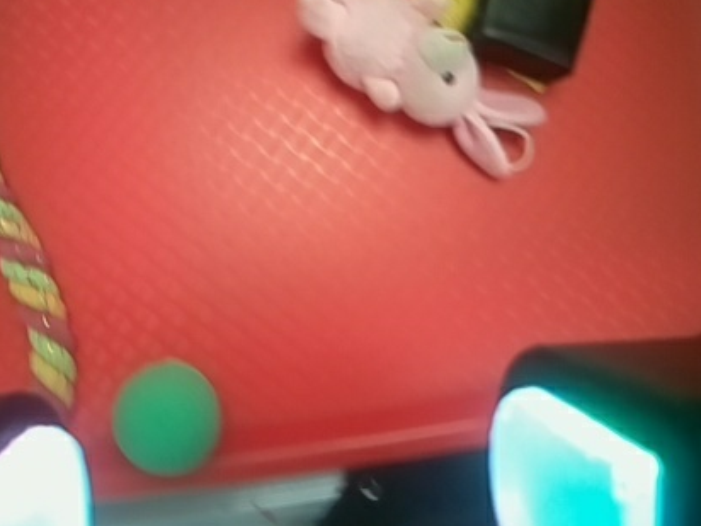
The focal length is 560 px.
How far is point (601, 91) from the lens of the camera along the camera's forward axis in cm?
25.5

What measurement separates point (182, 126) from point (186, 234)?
46 millimetres

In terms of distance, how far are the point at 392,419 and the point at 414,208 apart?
0.088 m

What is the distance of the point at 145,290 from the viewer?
229mm

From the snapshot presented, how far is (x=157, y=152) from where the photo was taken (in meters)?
0.230

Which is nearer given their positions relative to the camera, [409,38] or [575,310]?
[409,38]

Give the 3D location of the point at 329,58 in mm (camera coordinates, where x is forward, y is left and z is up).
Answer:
(219, 8, 81)

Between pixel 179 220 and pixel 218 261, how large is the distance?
24 mm

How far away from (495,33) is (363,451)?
17.5 centimetres

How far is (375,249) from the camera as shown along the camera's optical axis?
0.241 metres

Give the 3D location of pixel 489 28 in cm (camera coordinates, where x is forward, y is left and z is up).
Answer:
(22.3, -5.6, 9.4)

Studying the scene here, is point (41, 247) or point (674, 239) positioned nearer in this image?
point (41, 247)

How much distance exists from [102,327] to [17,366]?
0.127ft

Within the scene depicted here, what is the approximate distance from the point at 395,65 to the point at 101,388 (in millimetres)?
177

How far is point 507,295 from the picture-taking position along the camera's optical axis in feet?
0.812

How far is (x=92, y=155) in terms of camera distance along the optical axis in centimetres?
22.6

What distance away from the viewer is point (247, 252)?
0.767 feet

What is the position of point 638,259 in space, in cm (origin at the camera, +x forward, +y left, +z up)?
(25.6, -12.8, 0.1)

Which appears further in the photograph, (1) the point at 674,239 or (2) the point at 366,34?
(1) the point at 674,239

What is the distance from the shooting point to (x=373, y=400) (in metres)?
0.239

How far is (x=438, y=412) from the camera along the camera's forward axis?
0.780ft
